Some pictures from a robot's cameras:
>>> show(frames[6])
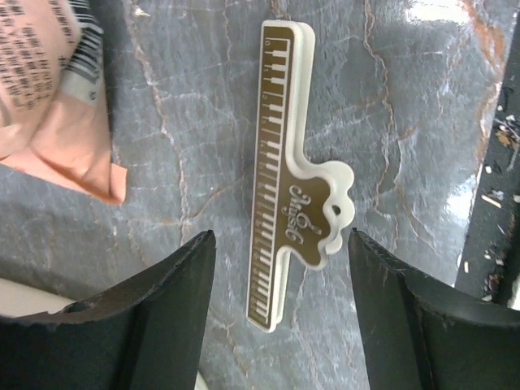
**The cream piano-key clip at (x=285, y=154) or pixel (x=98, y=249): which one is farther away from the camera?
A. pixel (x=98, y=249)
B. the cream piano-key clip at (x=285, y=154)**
A

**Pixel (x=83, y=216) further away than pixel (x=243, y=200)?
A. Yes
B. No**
A

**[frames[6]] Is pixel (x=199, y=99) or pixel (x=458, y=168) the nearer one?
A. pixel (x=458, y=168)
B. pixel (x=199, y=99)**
A

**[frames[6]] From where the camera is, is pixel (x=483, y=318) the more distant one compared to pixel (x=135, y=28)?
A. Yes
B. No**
B

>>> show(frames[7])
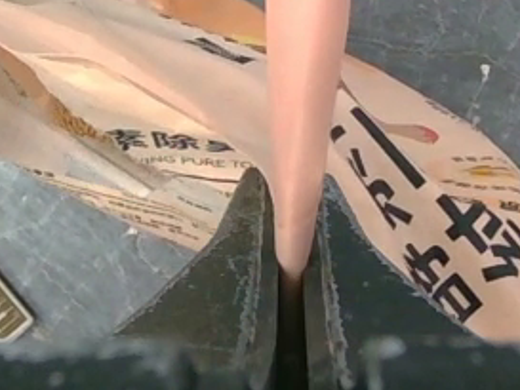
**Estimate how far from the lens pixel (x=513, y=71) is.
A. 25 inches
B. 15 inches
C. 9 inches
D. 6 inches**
B

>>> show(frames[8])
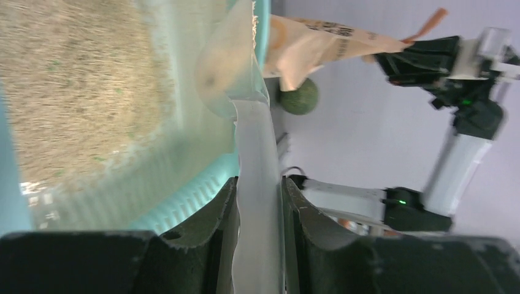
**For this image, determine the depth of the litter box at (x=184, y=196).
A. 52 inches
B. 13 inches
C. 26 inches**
B

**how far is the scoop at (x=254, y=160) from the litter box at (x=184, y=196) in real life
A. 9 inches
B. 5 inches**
A

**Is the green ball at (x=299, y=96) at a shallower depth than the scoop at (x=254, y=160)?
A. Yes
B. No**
B

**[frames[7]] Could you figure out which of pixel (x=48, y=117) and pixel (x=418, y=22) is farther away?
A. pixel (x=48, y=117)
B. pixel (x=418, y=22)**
B

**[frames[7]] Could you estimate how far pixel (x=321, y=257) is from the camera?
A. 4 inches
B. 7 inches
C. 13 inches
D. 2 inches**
A

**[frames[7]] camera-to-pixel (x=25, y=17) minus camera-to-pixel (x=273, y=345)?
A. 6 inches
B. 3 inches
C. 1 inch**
A

